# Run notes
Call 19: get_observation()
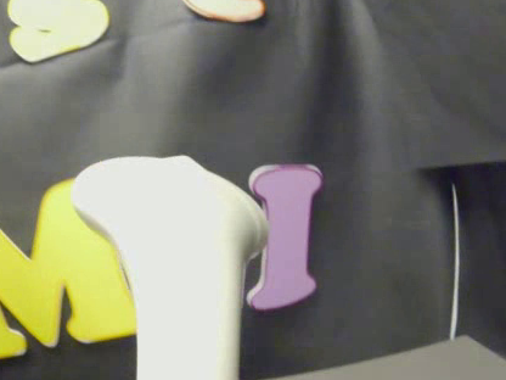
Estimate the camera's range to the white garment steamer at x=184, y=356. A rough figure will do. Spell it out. eleven centimetres
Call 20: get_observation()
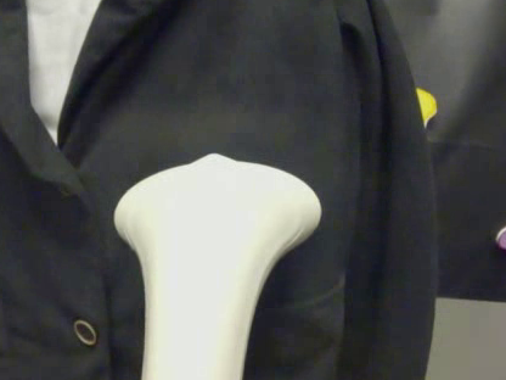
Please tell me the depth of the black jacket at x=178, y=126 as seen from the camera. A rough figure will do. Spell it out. twenty-three centimetres
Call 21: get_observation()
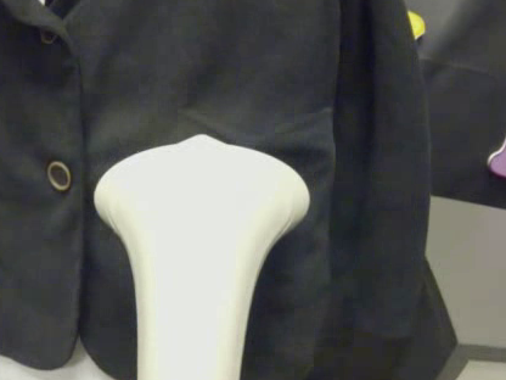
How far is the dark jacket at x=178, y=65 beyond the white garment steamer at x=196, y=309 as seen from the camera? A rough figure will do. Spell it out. eleven centimetres
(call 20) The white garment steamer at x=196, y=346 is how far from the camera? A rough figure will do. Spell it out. eleven centimetres
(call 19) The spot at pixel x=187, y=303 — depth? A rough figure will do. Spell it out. twelve centimetres
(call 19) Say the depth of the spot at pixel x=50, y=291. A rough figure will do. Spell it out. fifty-six centimetres
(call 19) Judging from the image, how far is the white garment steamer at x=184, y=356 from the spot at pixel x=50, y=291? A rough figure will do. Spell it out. fifty-seven centimetres
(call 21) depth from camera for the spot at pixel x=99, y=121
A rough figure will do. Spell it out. twenty-four centimetres
